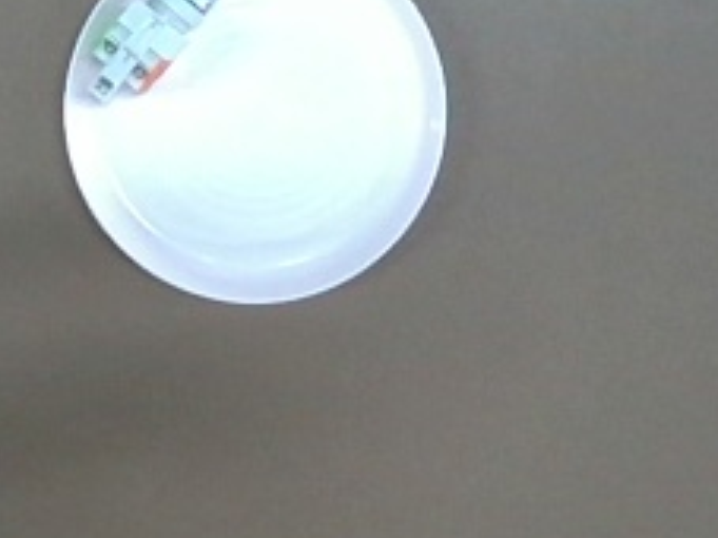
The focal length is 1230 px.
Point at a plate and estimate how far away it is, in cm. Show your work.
Location: (267, 172)
Opposite edges: (64, 112), (444, 112)
Span in the image = 444 - 64 = 380 px
Physical span ≈ 18.4 cm
Distance = focal length * physical span / span in the image = 1230 * 18.4 / 380 = 59.6 cm
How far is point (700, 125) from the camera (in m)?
0.601
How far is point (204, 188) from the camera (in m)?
0.611
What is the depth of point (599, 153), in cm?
60.5
